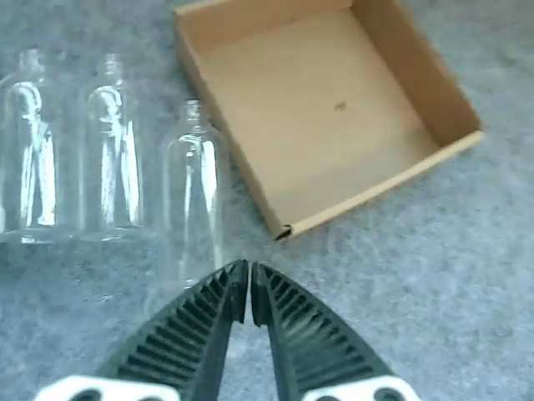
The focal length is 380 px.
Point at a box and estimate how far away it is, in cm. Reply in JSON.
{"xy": [317, 109], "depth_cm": 27.2}
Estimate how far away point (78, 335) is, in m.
0.208
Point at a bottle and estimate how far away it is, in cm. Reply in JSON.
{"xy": [193, 192], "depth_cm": 24.0}
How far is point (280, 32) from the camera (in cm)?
28.0
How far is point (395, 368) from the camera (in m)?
0.236
